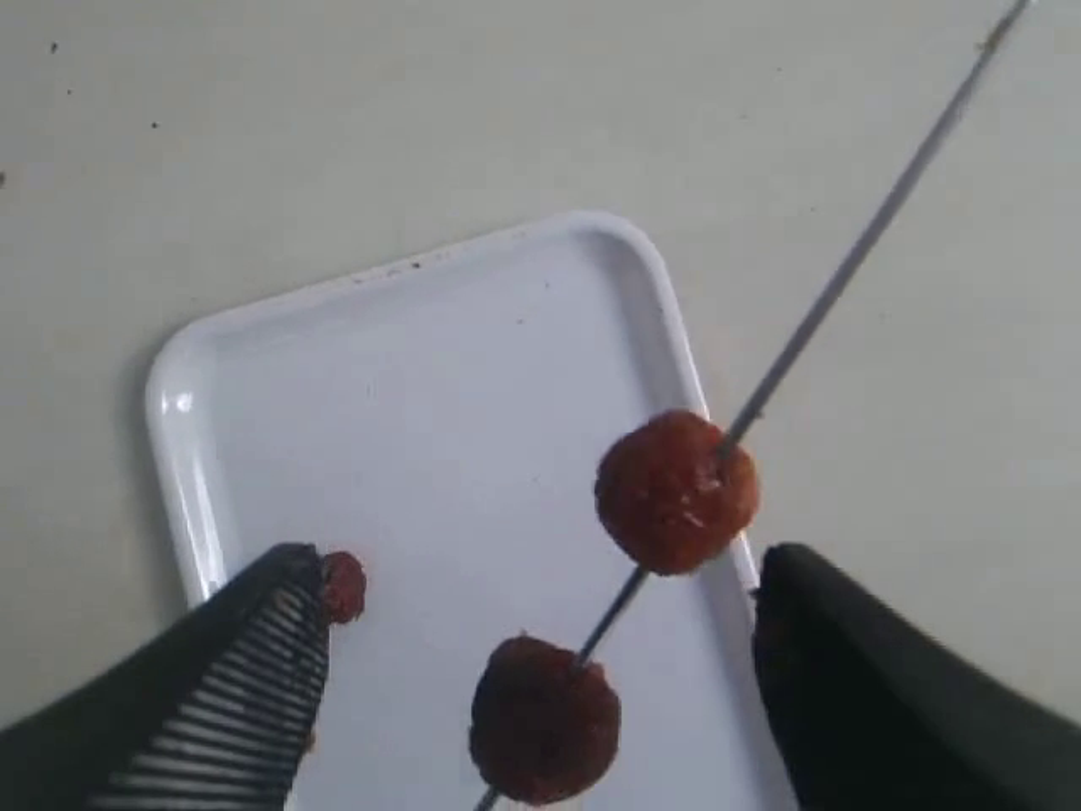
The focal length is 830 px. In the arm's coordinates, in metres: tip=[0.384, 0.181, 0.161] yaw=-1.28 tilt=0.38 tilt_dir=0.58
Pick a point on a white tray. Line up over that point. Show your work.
White tray: pixel (414, 414)
Spot straight below the gripper: (586, 473)
Gap right in the image ≈ -0.062 m
Gap up in the image ≈ 0.020 m
Image right, in the arm's axes = (cos(yaw), sin(yaw)) = (cos(-1.28), sin(-1.28)) = (0.287, -0.958)
Image up, in the arm's axes = (-sin(yaw), cos(yaw)) = (0.958, 0.287)
Move = gap right * image right + gap up * image up = -0.062 * (0.287, -0.958) + 0.020 * (0.958, 0.287) = (0.001, 0.065) m
New position = tip + move = (0.384, 0.181) + (0.001, 0.065) = (0.385, 0.246) m
Distance to move = sqrt(0.001^2 + 0.065^2) = 0.065 m
Lined up before moving (within 0.02 m)? 0.065 >= 0.02, so no
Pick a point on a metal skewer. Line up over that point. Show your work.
Metal skewer: pixel (933, 142)
Spot straight below the gripper: (586, 473)
Gap right in the image ≈ 0.117 m
Gap up in the image ≈ 0.118 m
Image right, in the arm's axes = (cos(yaw), sin(yaw)) = (cos(-1.28), sin(-1.28)) = (0.287, -0.958)
Image up, in the arm's axes = (-sin(yaw), cos(yaw)) = (0.958, 0.287)
Move = gap right * image right + gap up * image up = 0.117 * (0.287, -0.958) + 0.118 * (0.958, 0.287) = (0.147, -0.078) m
New position = tip + move = (0.384, 0.181) + (0.147, -0.078) = (0.531, 0.103) m
Distance to move = sqrt(0.147^2 + (-0.078)^2) = 0.166 m
Lined up before moving (within 0.02 m)? 0.166 >= 0.02, so no
